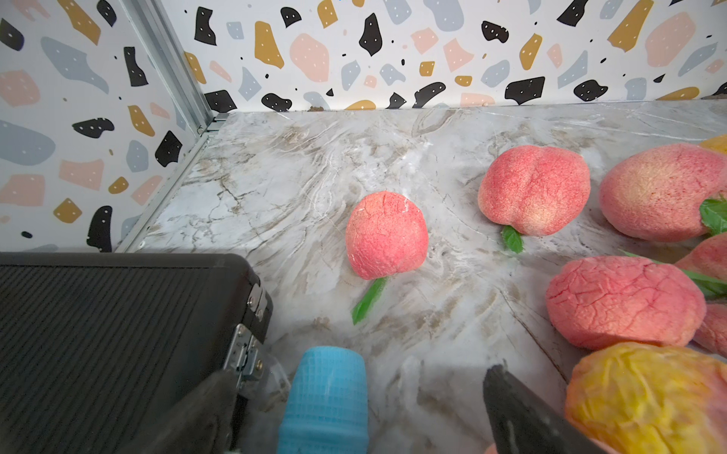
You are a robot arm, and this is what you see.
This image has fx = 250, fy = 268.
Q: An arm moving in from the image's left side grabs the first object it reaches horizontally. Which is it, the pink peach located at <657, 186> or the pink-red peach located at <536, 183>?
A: the pink-red peach
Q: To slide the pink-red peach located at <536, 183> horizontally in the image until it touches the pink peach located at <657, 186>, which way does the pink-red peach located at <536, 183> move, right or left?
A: right
